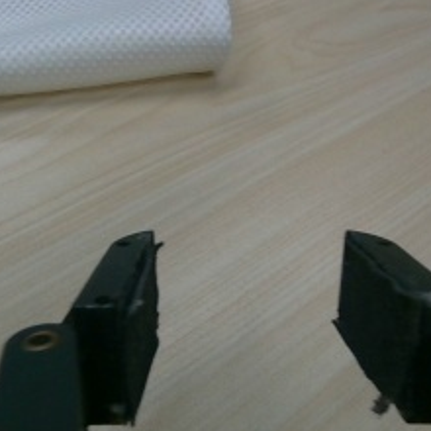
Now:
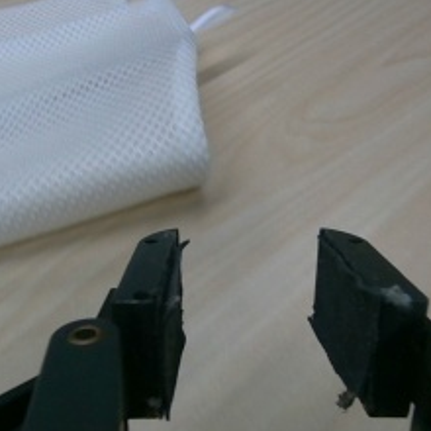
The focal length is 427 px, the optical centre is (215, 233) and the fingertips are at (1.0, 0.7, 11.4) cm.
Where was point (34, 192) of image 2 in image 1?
[76, 43]
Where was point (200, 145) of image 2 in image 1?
[225, 26]
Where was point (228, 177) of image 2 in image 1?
[240, 71]
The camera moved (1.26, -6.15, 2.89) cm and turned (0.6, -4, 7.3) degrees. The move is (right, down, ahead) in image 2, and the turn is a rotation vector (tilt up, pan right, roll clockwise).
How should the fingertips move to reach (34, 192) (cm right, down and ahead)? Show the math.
In image 1: (76, 43)
Lens distortion: small
With the camera's turn undone = (76, 43) rotated by (-0.6, 4, -7.3) degrees = (87, 69)
Disparity in y = 69 − 192 = -123 px
Pixels from centre = 69 − 233 = -164 px
Depth = (focal length × move down − pixels from centre × move ahead) ÷ disparity = (427 × (-6.15) − (-164) × 2.89) ÷ (-123) = (-2626.05 − (-473.96)) ÷ (-123) = -2152.09 ÷ (-123) = 17.5 cm
Right of the camera = (x − centre x) × depth ÷ focal length = (34 − 215) × 17.5 ÷ 427 = -7.4 cm
Down from the camera = (y − centre y) × depth ÷ focal length = (192 − 233) × 17.5 ÷ 427 = -1.7 cm
Offset = (right, down, depth) − fingertips = (-7.4, -1.7, 17.5) − (1.0, 0.7, 11.4) = (-8.4, -2.4, 6.1) cm
Between the fingers? no
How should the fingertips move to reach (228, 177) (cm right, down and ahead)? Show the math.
In image 1: (240, 71)
Lens distortion: small
With the camera's turn undone = (240, 71) rotated by (-0.6, 4, -7.3) degrees = (249, 72)
Disparity in y = 72 − 177 = -105 px
Pixels from centre = 72 − 233 = -161 px
Depth = (focal length × move down − pixels from centre × move ahead) ÷ disparity = (427 × (-6.15) − (-161) × 2.89) ÷ (-105) = (-2626.05 − (-465.29)) ÷ (-105) = -2160.76 ÷ (-105) = 20.6 cm
Right of the camera = (x − centre x) × depth ÷ focal length = (228 − 215) × 20.6 ÷ 427 = 0.6 cm
Down from the camera = (y − centre y) × depth ÷ focal length = (177 − 233) × 20.6 ÷ 427 = -2.7 cm
Offset = (right, down, depth) − fingertips = (0.6, -2.7, 20.6) − (1.0, 0.7, 11.4) = (-0.4, -3.4, 9.2) cm
Between the fingers? no
